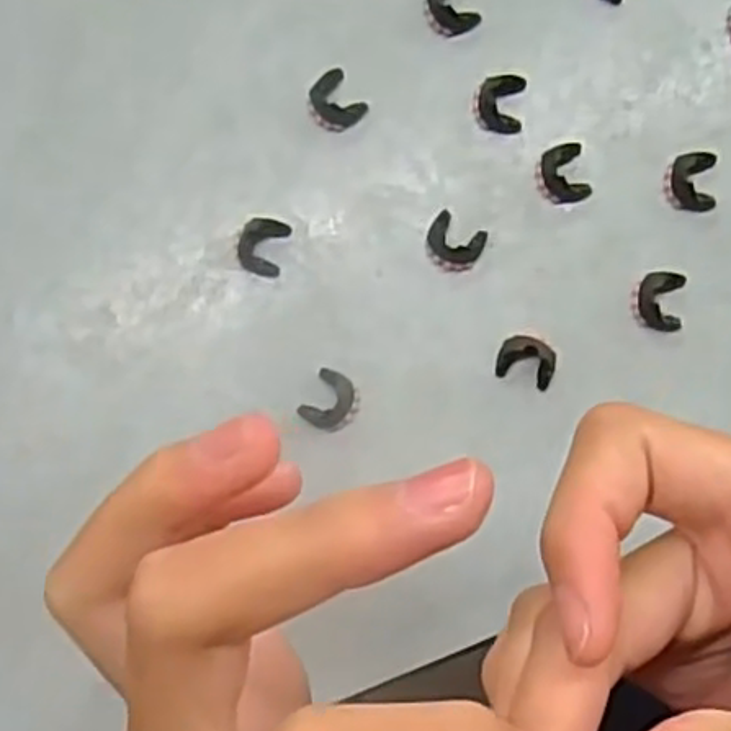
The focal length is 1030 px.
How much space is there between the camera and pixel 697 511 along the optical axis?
182 mm

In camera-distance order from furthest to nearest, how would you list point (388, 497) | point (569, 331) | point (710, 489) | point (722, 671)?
point (569, 331) → point (722, 671) → point (710, 489) → point (388, 497)

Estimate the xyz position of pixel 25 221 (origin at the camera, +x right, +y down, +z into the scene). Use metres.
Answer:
(-0.097, -0.041, 0.299)

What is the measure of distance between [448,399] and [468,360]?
1.2 centimetres

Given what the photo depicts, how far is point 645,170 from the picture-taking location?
0.940 ft

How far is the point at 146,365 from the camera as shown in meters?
0.29

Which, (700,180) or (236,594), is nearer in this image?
(236,594)

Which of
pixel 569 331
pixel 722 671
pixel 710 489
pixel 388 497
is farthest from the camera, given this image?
pixel 569 331

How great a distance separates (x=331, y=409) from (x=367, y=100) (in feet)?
0.29

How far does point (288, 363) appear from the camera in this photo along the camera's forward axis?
288 millimetres

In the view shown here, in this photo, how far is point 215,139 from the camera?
295 millimetres

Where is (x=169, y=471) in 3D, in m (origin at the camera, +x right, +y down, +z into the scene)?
(-0.030, 0.016, 0.157)

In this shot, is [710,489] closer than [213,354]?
Yes

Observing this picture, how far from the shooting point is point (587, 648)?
165mm

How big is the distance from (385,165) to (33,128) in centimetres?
10.3

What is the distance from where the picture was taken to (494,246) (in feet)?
0.94

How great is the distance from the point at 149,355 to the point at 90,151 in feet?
0.20

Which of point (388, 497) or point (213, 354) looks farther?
point (213, 354)

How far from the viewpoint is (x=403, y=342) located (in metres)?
0.29

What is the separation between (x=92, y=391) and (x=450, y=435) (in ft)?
0.33

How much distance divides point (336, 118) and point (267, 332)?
63 mm

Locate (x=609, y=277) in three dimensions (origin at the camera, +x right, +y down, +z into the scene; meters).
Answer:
(0.068, -0.025, 0.284)

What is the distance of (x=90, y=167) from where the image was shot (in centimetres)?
29.9
